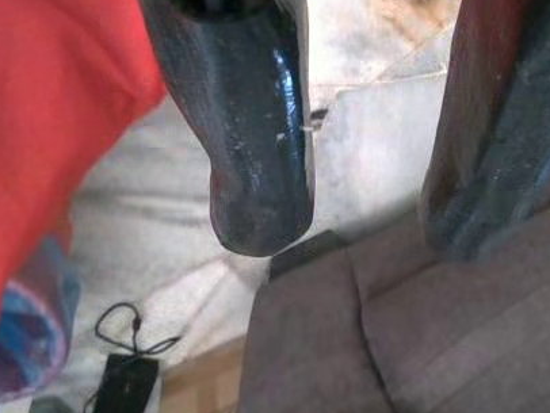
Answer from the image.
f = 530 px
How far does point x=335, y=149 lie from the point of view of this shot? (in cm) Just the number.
85.8
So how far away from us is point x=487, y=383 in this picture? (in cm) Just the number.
58.1
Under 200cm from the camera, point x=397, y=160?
yes
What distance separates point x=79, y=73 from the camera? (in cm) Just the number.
49.2
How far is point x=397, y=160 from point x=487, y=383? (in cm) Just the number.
41.1
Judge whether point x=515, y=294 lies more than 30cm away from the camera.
yes
